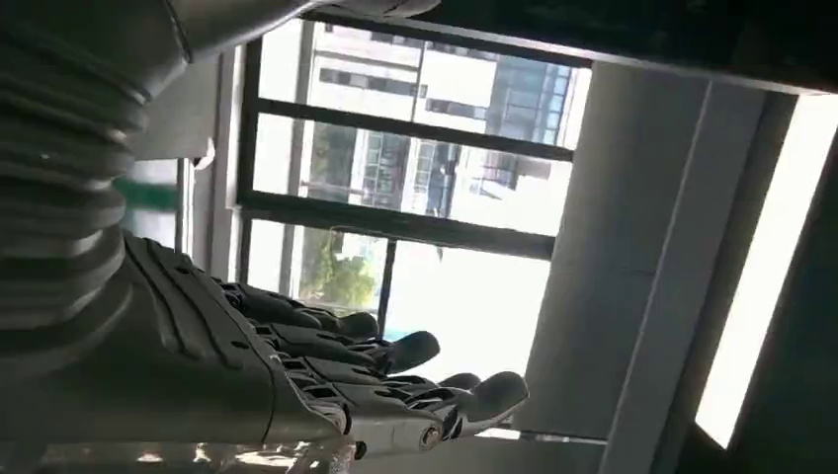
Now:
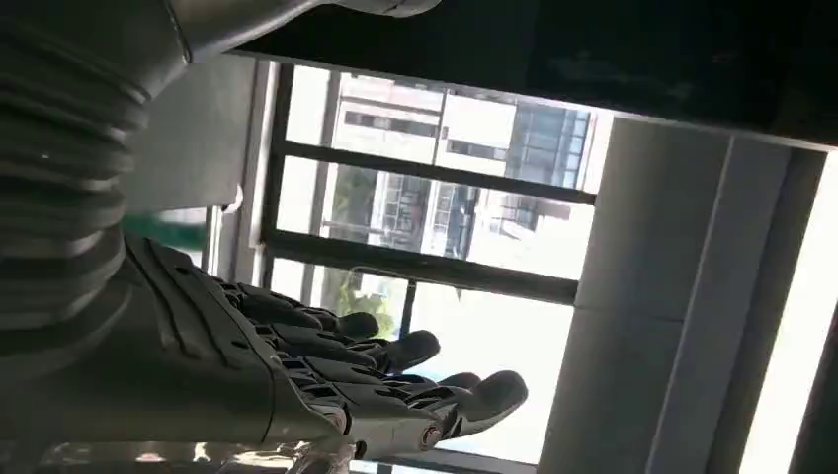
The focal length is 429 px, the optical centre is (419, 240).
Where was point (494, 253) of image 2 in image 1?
[474, 211]
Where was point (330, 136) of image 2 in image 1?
[305, 93]
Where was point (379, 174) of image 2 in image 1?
[358, 134]
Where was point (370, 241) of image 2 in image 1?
[350, 201]
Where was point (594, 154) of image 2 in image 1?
[573, 112]
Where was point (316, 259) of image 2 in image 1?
[295, 219]
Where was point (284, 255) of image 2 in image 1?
[262, 216]
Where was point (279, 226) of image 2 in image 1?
[255, 187]
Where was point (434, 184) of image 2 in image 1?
[413, 143]
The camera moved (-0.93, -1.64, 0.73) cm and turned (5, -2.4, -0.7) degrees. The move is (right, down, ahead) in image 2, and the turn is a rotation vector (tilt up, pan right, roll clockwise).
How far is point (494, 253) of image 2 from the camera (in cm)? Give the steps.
In image 1: (474, 211)
Lens distortion: small
Corrected for the turn = (474, 211) rotated by (-5, 2.4, 0.7) degrees = (492, 249)
Disparity in y = 249 - 253 = -4 px, too small to triangulate
Estimated depth ~ 226.0 cm
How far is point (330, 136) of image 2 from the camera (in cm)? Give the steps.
In image 1: (305, 93)
Lens distortion: small
Corrected for the turn = (305, 93) rotated by (-5, 2.4, 0.7) degrees = (328, 134)
Disparity in x = 328 - 330 = -2 px, too small to triangulate
Estimated depth ~ 222.4 cm
